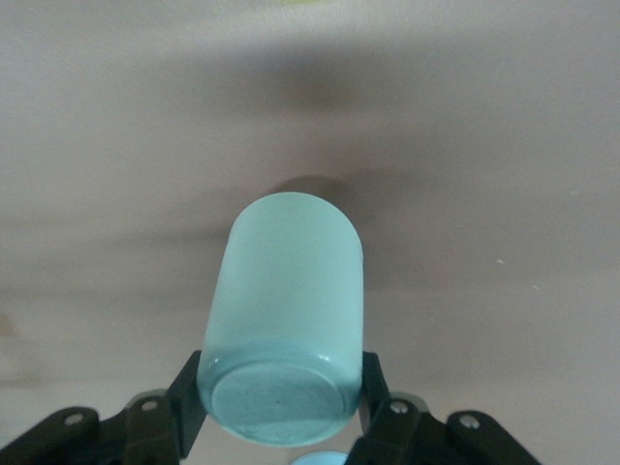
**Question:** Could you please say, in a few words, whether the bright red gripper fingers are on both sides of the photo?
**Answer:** Yes, but they're black, not red.

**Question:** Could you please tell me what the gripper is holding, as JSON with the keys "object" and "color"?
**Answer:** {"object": "cup", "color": "mint green"}

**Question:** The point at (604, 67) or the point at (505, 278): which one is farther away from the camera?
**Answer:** The point at (505, 278)

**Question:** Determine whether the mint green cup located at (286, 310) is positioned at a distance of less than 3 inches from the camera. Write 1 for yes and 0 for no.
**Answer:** 0

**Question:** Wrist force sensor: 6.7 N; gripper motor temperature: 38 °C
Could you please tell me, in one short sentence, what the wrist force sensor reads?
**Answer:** The wrist force sensor reads 6.7 N.

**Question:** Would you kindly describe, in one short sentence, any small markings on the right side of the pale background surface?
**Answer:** There are a few tiny white specks on the surface.

